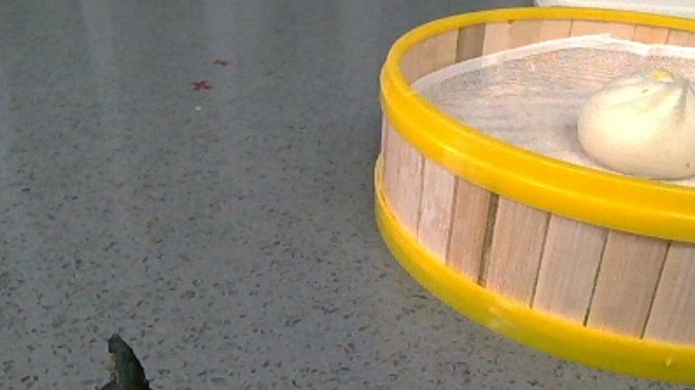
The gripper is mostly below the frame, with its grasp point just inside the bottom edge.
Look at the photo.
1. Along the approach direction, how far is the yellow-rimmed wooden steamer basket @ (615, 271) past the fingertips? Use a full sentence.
The remaining forward travel before the fingers are even with the yellow-rimmed wooden steamer basket @ (615, 271) is 9.7 cm.
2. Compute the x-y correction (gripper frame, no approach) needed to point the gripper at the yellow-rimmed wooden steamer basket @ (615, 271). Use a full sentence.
It's 6.1 cm to the right and 4.3 cm down in the gripper's frame.
